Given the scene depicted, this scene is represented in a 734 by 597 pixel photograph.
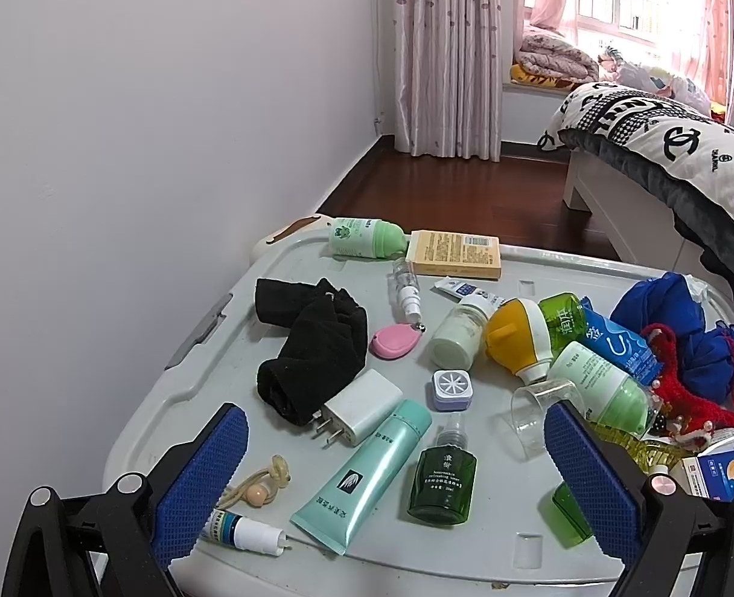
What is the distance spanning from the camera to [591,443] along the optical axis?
7.5 centimetres

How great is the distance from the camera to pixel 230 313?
0.386 metres

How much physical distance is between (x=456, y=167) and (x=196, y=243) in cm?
154.4

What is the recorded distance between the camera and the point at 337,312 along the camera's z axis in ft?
1.044

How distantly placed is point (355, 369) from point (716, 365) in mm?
322

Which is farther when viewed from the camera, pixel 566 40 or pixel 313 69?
pixel 566 40

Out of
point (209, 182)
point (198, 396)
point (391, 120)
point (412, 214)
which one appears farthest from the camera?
point (391, 120)

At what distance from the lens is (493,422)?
0.268 m

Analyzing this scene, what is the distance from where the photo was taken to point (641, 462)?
19.3cm

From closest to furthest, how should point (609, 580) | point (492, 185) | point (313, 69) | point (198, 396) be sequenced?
point (609, 580), point (198, 396), point (313, 69), point (492, 185)

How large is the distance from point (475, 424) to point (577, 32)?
2802mm

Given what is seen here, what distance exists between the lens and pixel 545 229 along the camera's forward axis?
4.263 ft

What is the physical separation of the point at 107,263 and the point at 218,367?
297mm

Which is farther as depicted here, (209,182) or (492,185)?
(492,185)

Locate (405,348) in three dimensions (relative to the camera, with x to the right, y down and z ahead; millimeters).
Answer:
(34, 45, 332)

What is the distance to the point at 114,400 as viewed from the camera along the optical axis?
471mm

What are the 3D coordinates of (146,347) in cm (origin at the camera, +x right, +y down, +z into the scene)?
(-37.4, 8.0, 54.7)

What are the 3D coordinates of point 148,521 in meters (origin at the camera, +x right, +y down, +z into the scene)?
(-0.048, 0.047, 0.059)

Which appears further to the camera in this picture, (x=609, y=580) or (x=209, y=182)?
(x=209, y=182)

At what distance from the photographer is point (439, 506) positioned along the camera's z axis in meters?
0.195

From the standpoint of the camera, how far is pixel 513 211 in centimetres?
143.4

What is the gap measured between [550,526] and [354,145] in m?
1.640

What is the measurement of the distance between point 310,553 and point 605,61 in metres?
2.711
